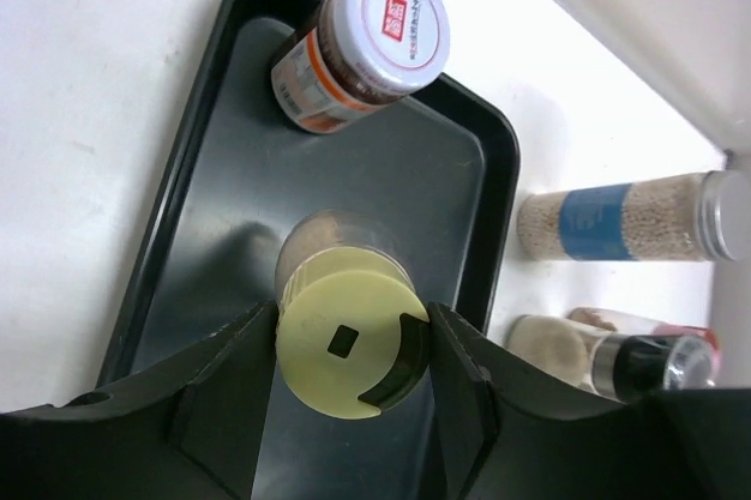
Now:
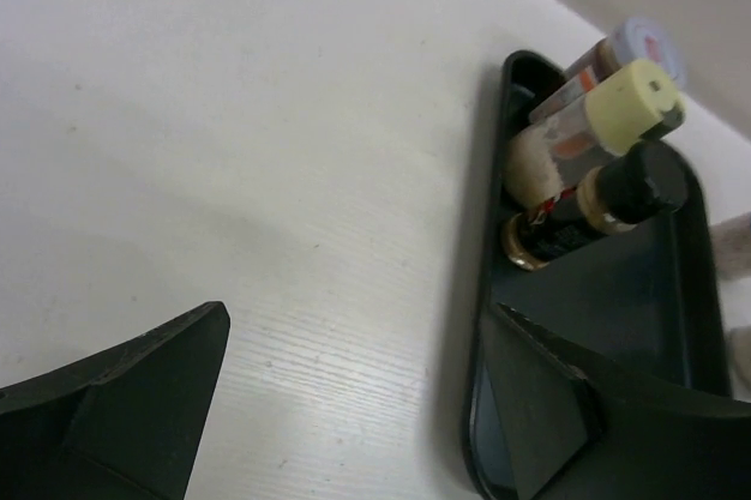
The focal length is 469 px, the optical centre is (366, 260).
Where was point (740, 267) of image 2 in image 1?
[542, 253]
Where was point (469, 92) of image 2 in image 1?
[177, 37]
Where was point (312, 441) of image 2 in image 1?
out of view
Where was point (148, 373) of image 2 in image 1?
on the gripper
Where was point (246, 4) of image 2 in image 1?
out of view
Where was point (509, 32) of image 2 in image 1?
out of view
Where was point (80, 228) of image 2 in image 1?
out of view
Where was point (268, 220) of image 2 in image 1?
out of view
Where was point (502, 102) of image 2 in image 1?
[201, 68]
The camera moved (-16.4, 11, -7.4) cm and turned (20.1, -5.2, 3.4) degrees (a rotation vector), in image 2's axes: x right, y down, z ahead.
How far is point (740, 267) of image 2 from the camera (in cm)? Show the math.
Match in image 1: (542, 253)
Lens distortion: small
Corrected for the turn = (542, 253) rotated by (-20.1, 5.2, -3.4) degrees = (609, 414)
Parallax in y = 414 − 267 = 147 px
Pixels from centre = 414 − 260 = 154 px
Depth = (focal length × move down − pixels from centre × move ahead) / parallax = (469 × 11 − 154 × (-7.4)) / 147 = (5159 − (-1139.6)) / 147 = 6298.6 / 147 = 42.8 cm
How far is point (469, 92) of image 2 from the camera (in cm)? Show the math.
Match in image 1: (177, 37)
Lens distortion: small
Corrected for the turn = (177, 37) rotated by (-20.1, 5.2, -3.4) degrees = (233, 229)
Parallax in x = 233 − 469 = -236 px
Pixels from centre = 233 − 366 = -133 px
Depth = (focal length × move right − pixels from centre × move ahead) / parallax = (469 × (-16.4) − (-133) × (-7.4)) / (-236) = (-7691.6 − 984.2) / (-236) = -8675.8 / (-236) = 36.8 cm
